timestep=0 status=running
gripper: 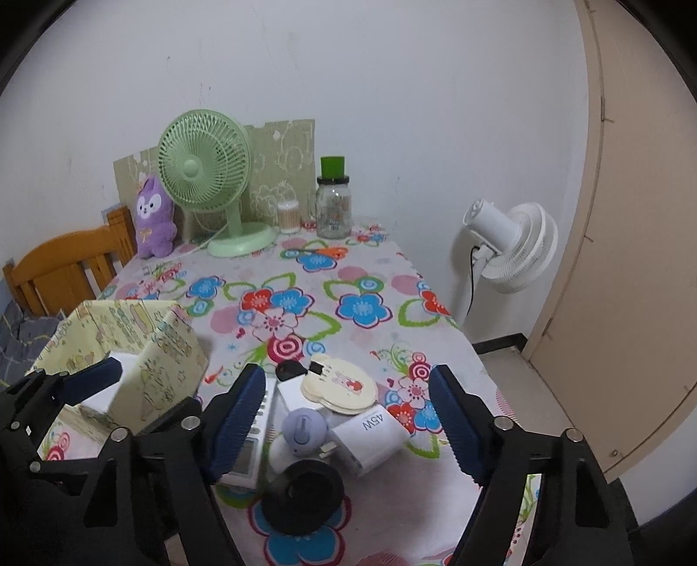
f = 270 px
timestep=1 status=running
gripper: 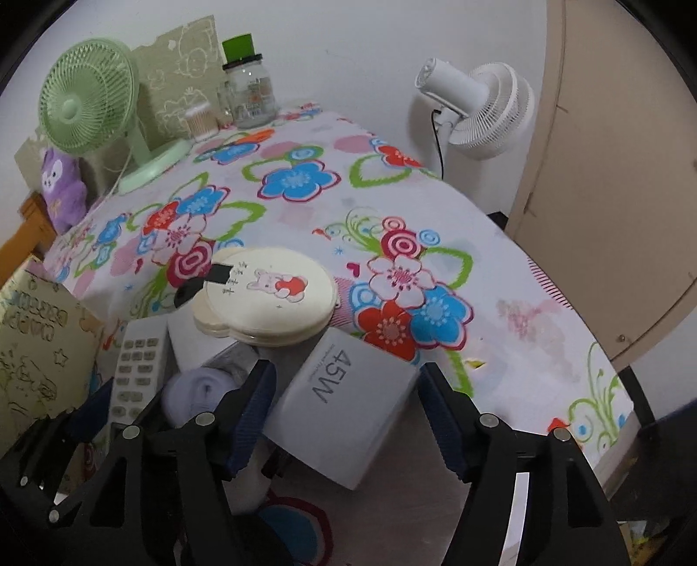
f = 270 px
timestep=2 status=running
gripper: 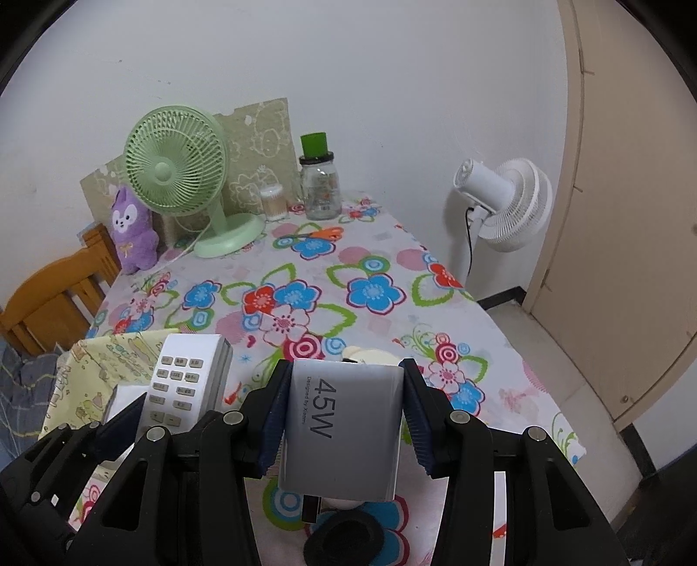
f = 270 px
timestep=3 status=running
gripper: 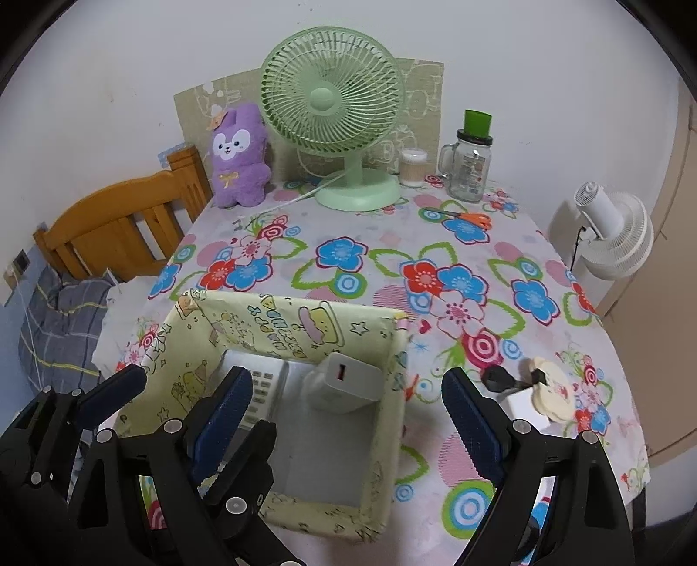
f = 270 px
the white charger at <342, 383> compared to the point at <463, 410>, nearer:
The point at <463, 410>.
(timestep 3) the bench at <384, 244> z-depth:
40 centimetres.
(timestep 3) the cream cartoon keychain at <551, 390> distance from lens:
20 centimetres.
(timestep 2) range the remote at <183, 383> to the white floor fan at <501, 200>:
76 centimetres.
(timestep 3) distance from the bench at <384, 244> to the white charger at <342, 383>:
26 centimetres.
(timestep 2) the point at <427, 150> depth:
66 centimetres.
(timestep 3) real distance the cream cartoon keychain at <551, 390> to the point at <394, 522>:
19 centimetres.
